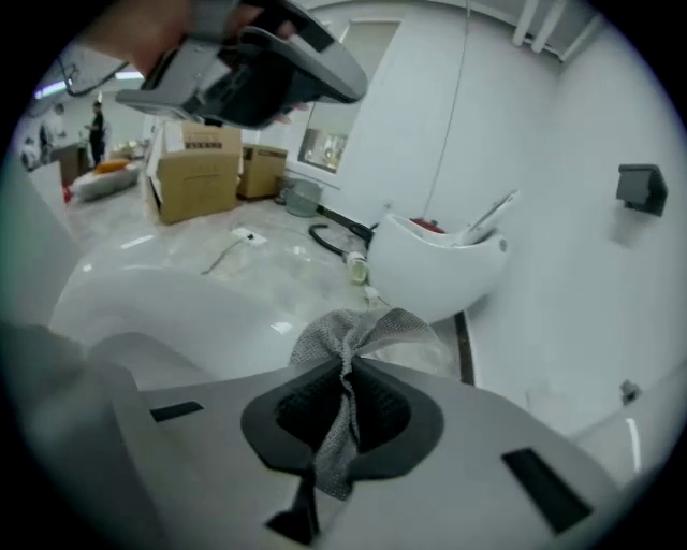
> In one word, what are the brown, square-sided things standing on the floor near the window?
Boxes
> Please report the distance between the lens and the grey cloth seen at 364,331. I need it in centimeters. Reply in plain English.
11.7 cm or so.
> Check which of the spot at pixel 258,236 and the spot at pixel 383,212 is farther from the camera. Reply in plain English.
It's the spot at pixel 383,212.
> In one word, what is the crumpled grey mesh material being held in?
Gripper
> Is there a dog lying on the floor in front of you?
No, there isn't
